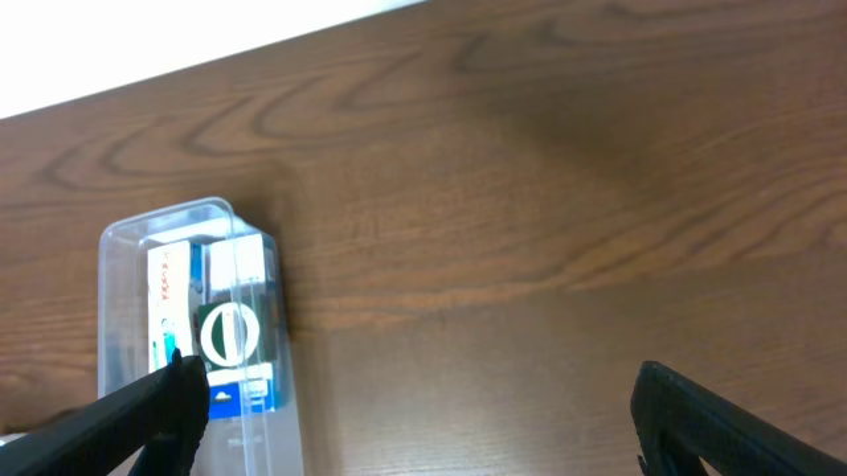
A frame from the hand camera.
fingertip-to-container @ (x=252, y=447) lateral offset: Left by 15.0 centimetres
the container offset above or below gripper aim (wrist camera): Down by 25.7 centimetres
